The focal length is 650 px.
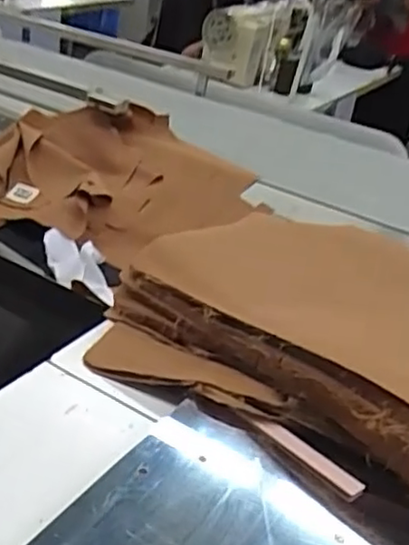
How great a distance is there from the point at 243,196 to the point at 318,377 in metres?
0.65

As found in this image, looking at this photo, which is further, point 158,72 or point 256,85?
point 256,85

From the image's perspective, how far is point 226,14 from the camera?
2.00 metres

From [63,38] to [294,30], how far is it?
0.91 meters

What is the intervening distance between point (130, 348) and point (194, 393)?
0.10 meters

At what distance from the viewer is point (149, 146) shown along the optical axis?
125.8 cm

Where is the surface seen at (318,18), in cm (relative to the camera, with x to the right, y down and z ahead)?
(33.2, -75.3, 211.2)

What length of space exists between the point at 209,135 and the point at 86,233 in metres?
0.68

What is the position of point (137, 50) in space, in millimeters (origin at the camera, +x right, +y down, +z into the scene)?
(-178, -561, 1718)

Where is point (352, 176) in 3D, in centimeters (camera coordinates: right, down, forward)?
(30.4, -19.7, 144.7)

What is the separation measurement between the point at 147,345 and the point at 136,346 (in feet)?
0.04

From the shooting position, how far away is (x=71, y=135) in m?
1.23

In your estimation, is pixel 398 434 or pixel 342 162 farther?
pixel 342 162

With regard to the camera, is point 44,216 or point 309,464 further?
point 44,216

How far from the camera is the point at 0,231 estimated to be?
1127 mm

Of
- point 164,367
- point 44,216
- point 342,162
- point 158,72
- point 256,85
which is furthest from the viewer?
point 256,85

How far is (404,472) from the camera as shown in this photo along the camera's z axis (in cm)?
53.0

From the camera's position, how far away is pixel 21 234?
3.630ft

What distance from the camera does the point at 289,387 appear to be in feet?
1.92

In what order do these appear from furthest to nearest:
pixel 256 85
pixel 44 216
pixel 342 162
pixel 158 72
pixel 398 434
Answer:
pixel 256 85, pixel 158 72, pixel 342 162, pixel 44 216, pixel 398 434

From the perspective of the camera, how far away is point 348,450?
0.56 meters

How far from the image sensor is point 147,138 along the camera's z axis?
4.180 ft

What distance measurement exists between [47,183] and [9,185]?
0.08 metres
